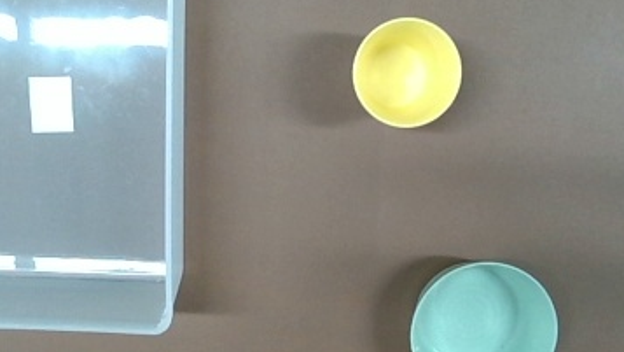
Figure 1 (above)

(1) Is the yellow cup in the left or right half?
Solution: Right
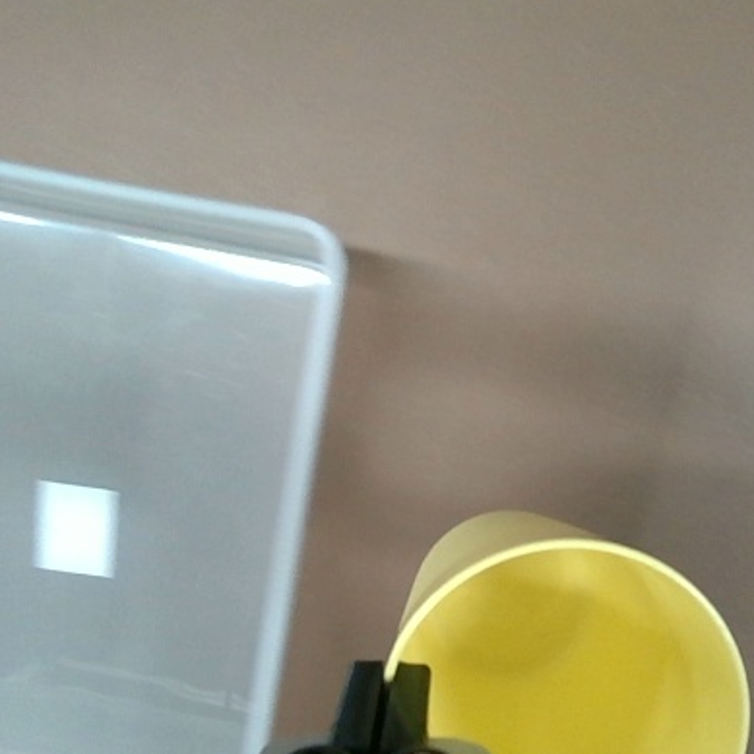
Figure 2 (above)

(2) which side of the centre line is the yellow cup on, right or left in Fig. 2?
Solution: Right
